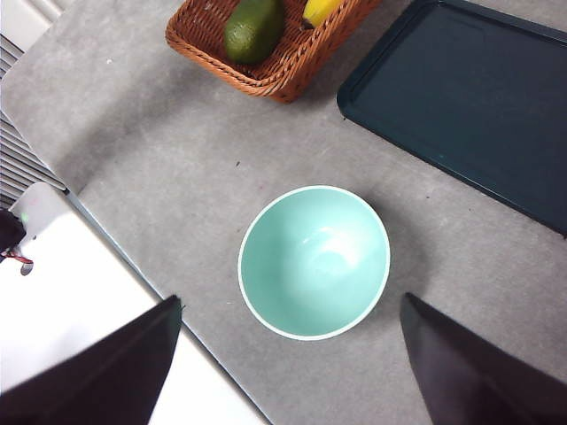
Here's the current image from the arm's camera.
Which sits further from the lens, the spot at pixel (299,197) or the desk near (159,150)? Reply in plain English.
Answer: Of the desk near (159,150) and the spot at pixel (299,197), the more distant from the viewpoint is the desk near (159,150).
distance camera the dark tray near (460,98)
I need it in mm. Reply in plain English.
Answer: The dark tray near (460,98) sits 366 millimetres from the camera.
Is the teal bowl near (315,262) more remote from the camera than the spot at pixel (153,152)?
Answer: no
